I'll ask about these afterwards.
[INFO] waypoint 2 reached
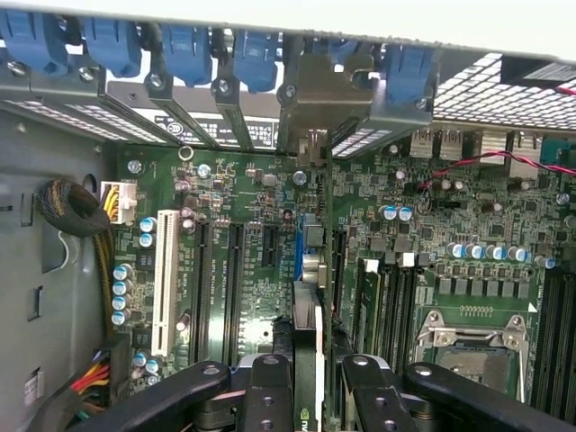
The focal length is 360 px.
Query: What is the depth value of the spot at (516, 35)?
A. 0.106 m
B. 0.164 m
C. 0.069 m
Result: C
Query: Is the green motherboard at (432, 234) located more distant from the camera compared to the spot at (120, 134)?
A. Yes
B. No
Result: A
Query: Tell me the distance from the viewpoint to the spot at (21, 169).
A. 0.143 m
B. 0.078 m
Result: A
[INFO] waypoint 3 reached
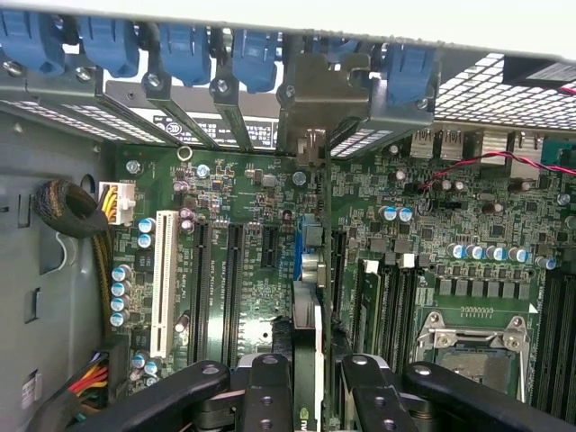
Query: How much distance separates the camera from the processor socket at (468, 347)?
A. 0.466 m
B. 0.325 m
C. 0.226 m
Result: C
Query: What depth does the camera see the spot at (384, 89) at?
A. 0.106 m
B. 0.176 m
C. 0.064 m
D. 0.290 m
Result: A
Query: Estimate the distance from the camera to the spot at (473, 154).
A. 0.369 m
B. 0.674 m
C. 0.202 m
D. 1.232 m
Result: C
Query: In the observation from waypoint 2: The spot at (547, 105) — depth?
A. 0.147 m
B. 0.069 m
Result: A
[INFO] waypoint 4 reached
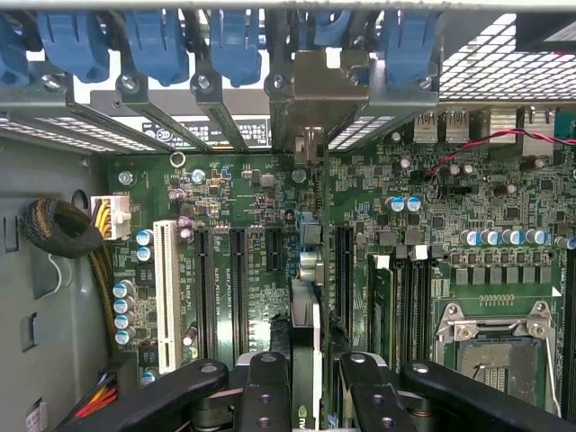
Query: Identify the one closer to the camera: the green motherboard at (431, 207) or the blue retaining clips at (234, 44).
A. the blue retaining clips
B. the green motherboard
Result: A
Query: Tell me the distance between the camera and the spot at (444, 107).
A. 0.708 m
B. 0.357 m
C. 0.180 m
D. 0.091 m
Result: C
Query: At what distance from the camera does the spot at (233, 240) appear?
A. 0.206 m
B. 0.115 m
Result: A
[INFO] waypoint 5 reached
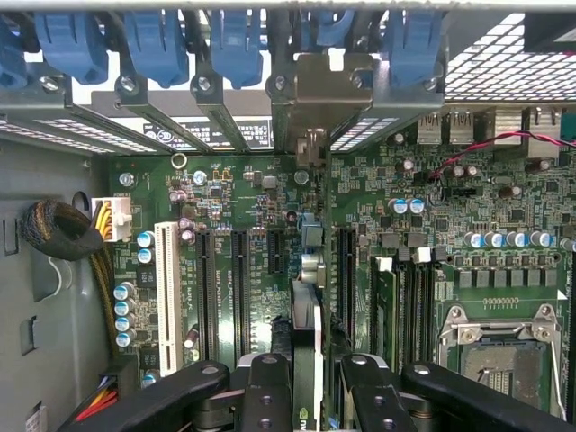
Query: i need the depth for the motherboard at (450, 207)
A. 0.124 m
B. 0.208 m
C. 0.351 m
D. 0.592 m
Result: B
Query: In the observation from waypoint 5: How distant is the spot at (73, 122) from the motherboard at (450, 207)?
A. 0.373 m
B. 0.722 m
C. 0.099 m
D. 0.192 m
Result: D
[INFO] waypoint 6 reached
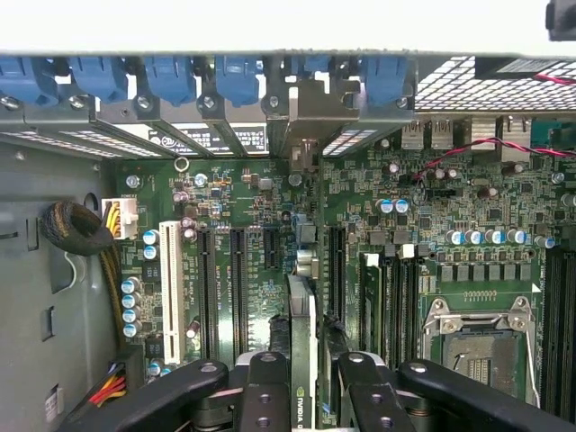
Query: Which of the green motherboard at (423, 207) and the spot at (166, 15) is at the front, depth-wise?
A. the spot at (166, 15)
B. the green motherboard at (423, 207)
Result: A
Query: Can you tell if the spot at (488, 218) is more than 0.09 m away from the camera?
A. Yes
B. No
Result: A
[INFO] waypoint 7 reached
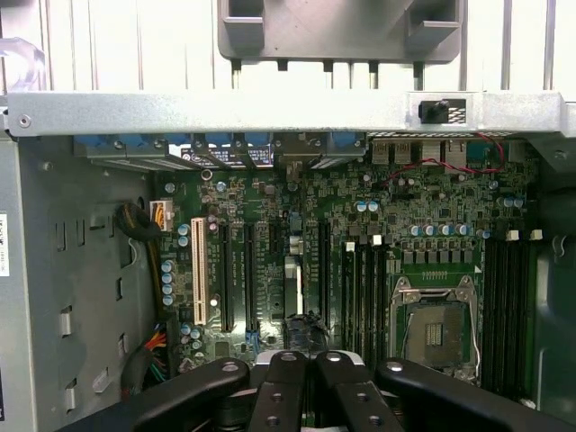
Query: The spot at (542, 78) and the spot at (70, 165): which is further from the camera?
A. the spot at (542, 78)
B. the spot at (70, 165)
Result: A
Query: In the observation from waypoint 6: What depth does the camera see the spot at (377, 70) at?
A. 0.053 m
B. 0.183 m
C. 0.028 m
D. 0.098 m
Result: D
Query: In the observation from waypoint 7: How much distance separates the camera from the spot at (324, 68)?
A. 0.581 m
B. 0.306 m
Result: B
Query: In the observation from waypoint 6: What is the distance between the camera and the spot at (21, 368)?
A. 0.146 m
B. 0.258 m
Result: A
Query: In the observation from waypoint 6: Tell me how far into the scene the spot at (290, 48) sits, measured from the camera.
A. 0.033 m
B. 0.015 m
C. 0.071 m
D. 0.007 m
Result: C
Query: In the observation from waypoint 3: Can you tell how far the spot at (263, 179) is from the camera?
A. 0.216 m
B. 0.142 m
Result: A
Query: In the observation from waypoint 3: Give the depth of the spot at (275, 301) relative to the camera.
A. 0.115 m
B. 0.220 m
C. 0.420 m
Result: B
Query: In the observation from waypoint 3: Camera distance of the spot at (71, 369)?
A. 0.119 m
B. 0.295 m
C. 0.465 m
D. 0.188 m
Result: D
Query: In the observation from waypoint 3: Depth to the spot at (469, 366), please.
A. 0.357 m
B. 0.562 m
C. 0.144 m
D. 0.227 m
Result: D
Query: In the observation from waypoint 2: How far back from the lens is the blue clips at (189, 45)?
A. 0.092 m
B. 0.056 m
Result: A
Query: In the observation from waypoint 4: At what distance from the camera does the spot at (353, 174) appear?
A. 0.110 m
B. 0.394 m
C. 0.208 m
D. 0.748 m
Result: C
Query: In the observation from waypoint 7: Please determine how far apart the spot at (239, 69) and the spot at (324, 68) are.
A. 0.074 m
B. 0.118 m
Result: A
